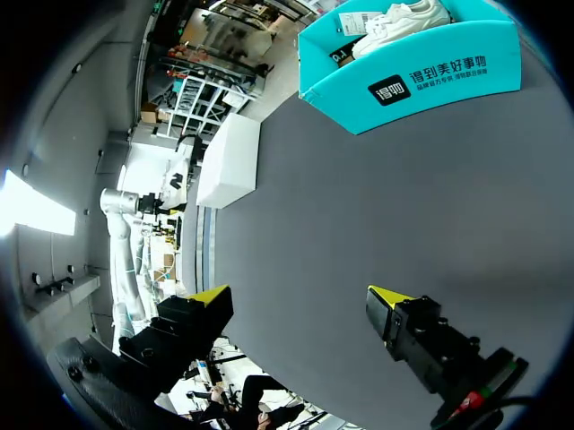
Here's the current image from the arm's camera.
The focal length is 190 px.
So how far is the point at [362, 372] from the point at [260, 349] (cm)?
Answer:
41.6 cm
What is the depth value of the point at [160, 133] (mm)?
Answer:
3484 mm
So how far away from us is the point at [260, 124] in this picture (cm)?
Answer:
70.0 cm
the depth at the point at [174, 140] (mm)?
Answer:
3801 mm
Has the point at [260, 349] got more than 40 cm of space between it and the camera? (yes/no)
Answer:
yes
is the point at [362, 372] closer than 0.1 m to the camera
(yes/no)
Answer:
no
